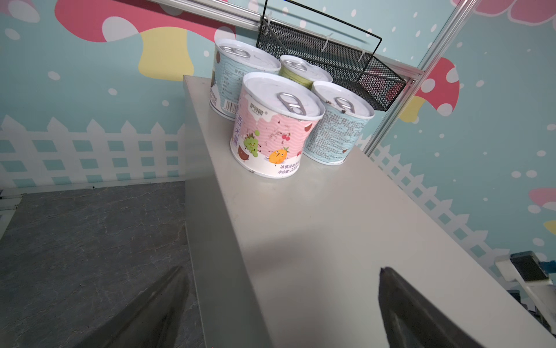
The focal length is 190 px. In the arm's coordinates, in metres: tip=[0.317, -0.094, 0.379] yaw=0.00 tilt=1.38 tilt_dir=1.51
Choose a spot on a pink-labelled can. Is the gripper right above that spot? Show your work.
Pink-labelled can: pixel (281, 111)
Going straight down, the gripper lands at: (268, 299)
Gap right in the image ≈ -0.010 m (measured in the arm's xy plane; from this camera angle, the point appears right of the landing spot)
Gap up in the image ≈ 0.092 m
Image right, in the arm's axes = (cos(yaw), sin(yaw)) = (cos(0.00), sin(0.00)) = (1.000, 0.000)
Image up, in the arm's axes = (-sin(yaw), cos(yaw)) = (0.000, 1.000)
Move = gap right × image right + gap up × image up = -0.010 × (1.000, 0.000) + 0.092 × (0.000, 1.000) = (-0.010, 0.092) m
New position = tip + move = (0.317, -0.094) + (-0.010, 0.092) = (0.307, -0.002) m
Length of the move = √((-0.010)² + 0.092²) = 0.093 m
Lined up (within 0.02 m)? 0.093 ≥ 0.02, so no
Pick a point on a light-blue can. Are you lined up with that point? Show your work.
Light-blue can: pixel (240, 59)
Going straight down, the gripper lands at: (268, 299)
Gap right in the image ≈ -0.053 m
Gap up in the image ≈ 0.169 m
Image right, in the arm's axes = (cos(yaw), sin(yaw)) = (cos(0.00), sin(0.00)) = (1.000, 0.000)
Image up, in the arm's axes = (-sin(yaw), cos(yaw)) = (0.000, 1.000)
Move = gap right × image right + gap up × image up = -0.053 × (1.000, 0.000) + 0.169 × (0.000, 1.000) = (-0.053, 0.169) m
New position = tip + move = (0.317, -0.094) + (-0.053, 0.169) = (0.264, 0.075) m
Length of the move = √((-0.053)² + 0.169²) = 0.177 m
Lined up (within 0.02 m)? 0.177 ≥ 0.02, so no
